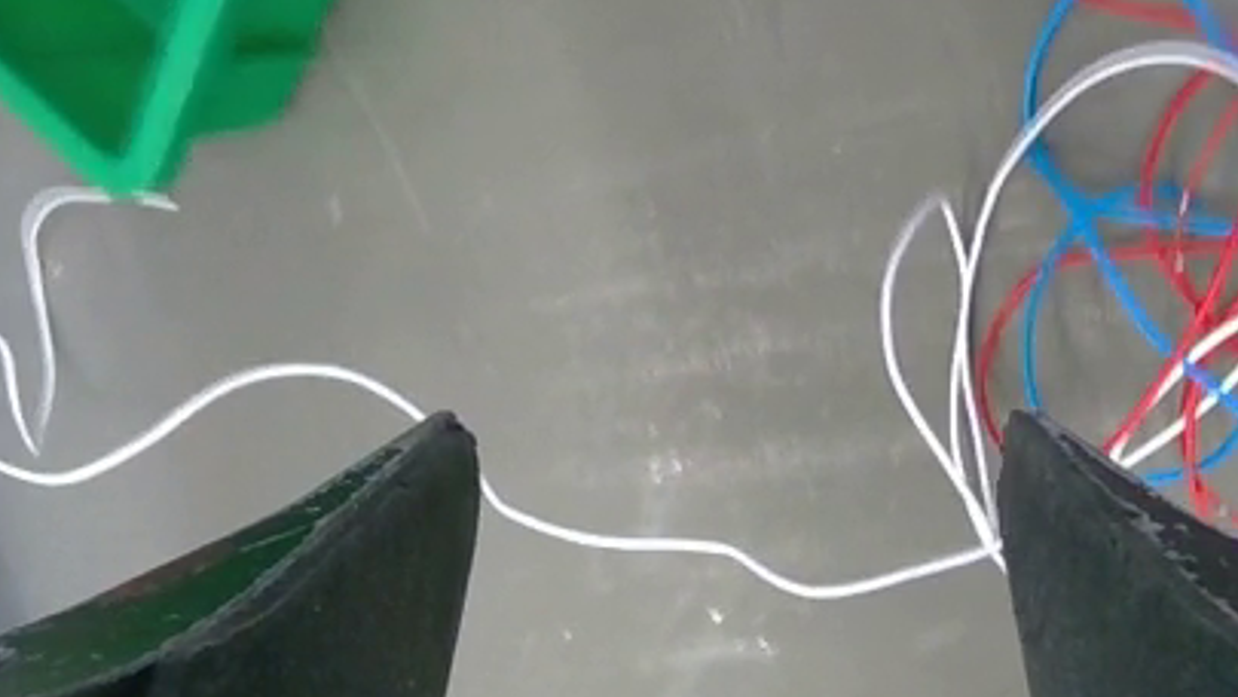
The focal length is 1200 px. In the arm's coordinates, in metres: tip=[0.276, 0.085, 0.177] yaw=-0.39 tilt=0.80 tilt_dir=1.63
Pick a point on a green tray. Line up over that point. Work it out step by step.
Green tray: pixel (139, 1)
Going straight down, the gripper lands at: (1016, 252)
Gap right in the image ≈ -0.289 m
Gap up in the image ≈ 0.066 m
Image right, in the arm's axes = (cos(yaw), sin(yaw)) = (cos(-0.39), sin(-0.39)) = (0.925, -0.380)
Image up, in the arm's axes = (-sin(yaw), cos(yaw)) = (0.380, 0.925)
Move = gap right * image right + gap up * image up = -0.289 * (0.925, -0.380) + 0.066 * (0.380, 0.925) = (-0.242, 0.171) m
Target = tip + move = (0.276, 0.085) + (-0.242, 0.171) = (0.034, 0.256) m
Distance to move = sqrt((-0.242)^2 + 0.171^2) = 0.296 m
Lined up to begin with (within 0.02 m)? 0.296 >= 0.02, so no
